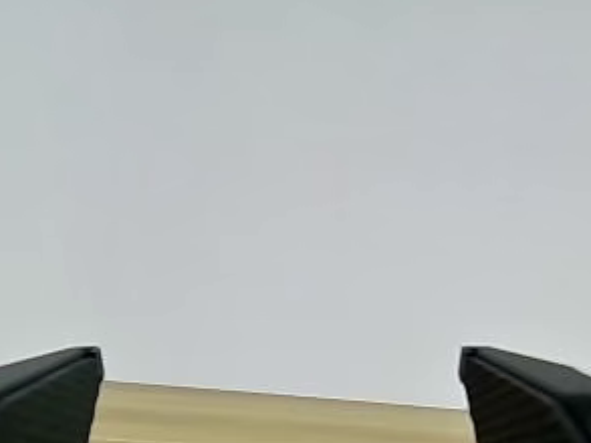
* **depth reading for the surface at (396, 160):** 662 millimetres
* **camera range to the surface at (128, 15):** 653 millimetres
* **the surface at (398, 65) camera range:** 660 millimetres
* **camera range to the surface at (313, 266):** 664 millimetres
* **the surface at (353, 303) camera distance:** 673 millimetres
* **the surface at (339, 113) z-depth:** 659 millimetres
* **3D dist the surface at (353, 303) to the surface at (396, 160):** 160 millimetres
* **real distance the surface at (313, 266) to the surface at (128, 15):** 319 millimetres
